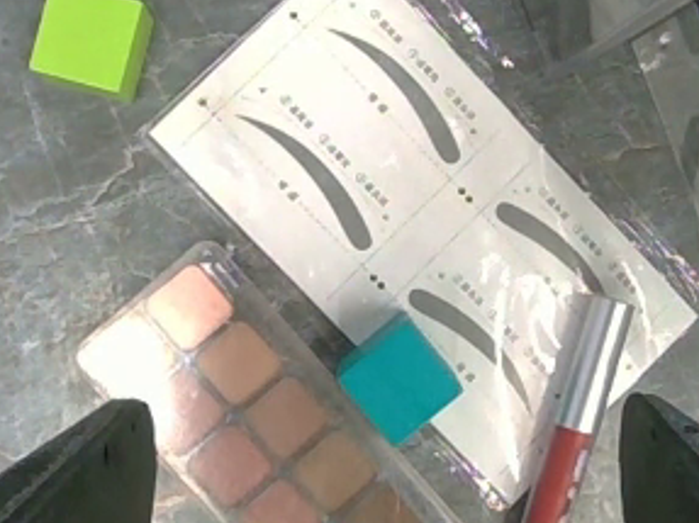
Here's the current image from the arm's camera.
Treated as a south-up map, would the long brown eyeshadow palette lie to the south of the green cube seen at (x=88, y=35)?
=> No.
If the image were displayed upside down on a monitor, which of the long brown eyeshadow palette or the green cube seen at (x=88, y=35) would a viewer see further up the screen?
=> The long brown eyeshadow palette.
